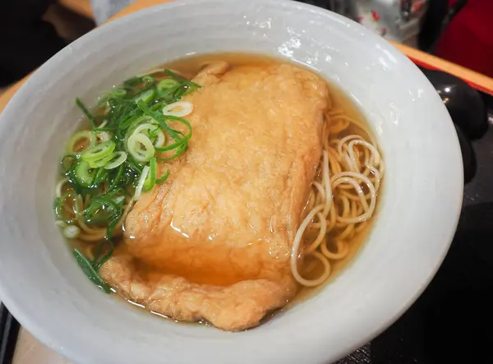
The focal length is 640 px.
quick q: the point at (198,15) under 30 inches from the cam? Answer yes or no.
yes
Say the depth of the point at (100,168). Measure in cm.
28 centimetres
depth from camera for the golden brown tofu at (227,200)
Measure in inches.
10 inches
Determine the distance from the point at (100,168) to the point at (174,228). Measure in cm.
4 centimetres
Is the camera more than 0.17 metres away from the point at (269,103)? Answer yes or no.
yes
